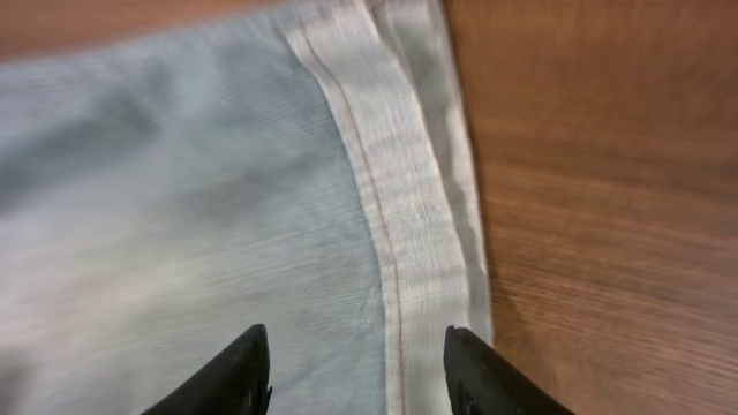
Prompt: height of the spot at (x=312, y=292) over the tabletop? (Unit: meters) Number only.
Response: 0.000

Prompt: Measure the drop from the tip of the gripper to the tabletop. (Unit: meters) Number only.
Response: 0.067

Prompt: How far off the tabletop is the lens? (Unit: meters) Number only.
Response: 0.161

